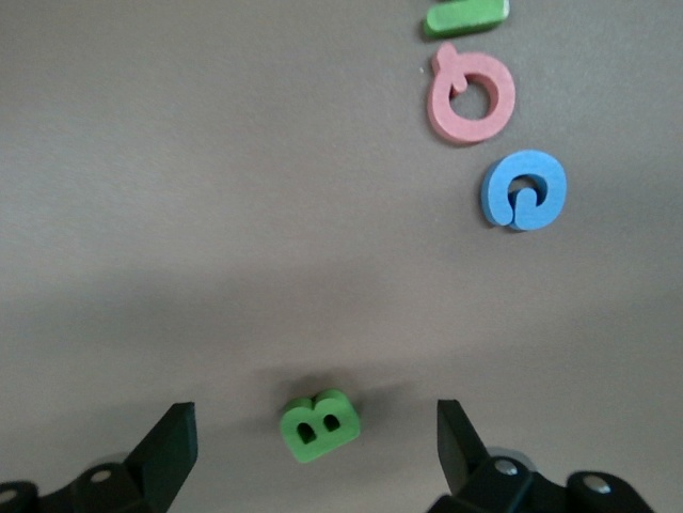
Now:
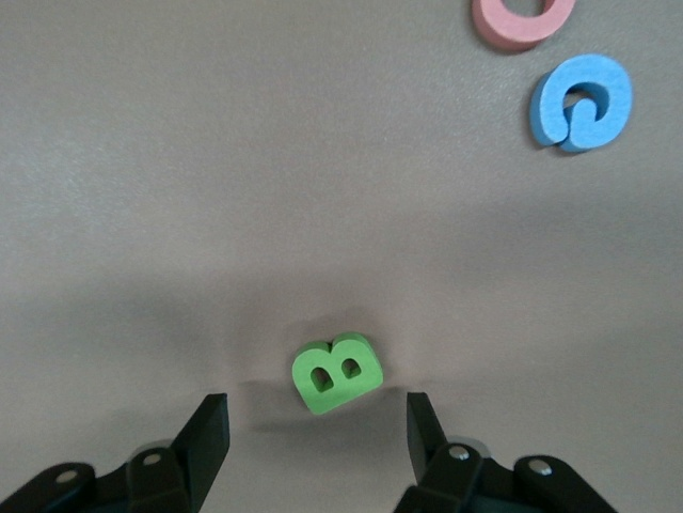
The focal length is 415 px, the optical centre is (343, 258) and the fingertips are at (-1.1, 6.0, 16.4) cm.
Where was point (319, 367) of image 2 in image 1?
[303, 422]
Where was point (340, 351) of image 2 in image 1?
[322, 408]
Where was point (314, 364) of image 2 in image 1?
[299, 420]
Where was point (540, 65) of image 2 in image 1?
[485, 158]
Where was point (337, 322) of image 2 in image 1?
[319, 381]
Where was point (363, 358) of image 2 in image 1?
[342, 414]
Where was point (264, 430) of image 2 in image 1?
[256, 475]
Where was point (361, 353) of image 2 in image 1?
[340, 409]
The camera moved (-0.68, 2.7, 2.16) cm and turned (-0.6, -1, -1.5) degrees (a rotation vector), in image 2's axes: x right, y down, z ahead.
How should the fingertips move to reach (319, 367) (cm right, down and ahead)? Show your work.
Match in image 1: (303, 422)
Lens distortion: small
Without the rotation = (303, 422) rotated by (0.6, 1, 1.5) degrees = (306, 416)
Shift in y = 416 - 367 = 49 px
Pixels from centre = 416 - 258 = 158 px
Depth = (focal length * move down - pixels from centre * move ahead) / shift = (415 * 2.7 - 158 * 2.16) / 49 = (1120.5 - 341.28) / 49 = 779.22 / 49 = 15.9 cm
Right of the camera = (x - centre x) * depth / focal length = (319 - 343) * 15.9 / 415 = -0.9 cm
Down from the camera = (y - centre y) * depth / focal length = (367 - 258) * 15.9 / 415 = 4.2 cm
Offset = (right, down, depth) - fingertips = (-0.9, 4.2, 15.9) - (-1.1, 6.0, 16.4) = (0.2, -1.8, -0.5) cm
Is that point where the fingertips would close? no
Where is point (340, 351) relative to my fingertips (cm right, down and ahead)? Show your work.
Match in image 1: (322, 408)
Lens distortion: small
Without the rotation = (322, 408) rotated by (0.6, 1, 1.5) degrees = (325, 402)
Shift in y = 402 - 351 = 51 px
Pixels from centre = 402 - 258 = 144 px
Depth = (focal length * move down - pixels from centre * move ahead) / shift = (415 * 2.7 - 144 * 2.16) / 51 = (1120.5 - 311.04) / 51 = 809.46 / 51 = 15.9 cm
Right of the camera = (x - centre x) * depth / focal length = (340 - 343) * 15.9 / 415 = -0.1 cm
Down from the camera = (y - centre y) * depth / focal length = (351 - 258) * 15.9 / 415 = 3.6 cm
Offset = (right, down, depth) - fingertips = (-0.1, 3.6, 15.9) - (-1.1, 6.0, 16.4) = (1.0, -2.4, -0.5) cm
Is that point where the fingertips would close? no
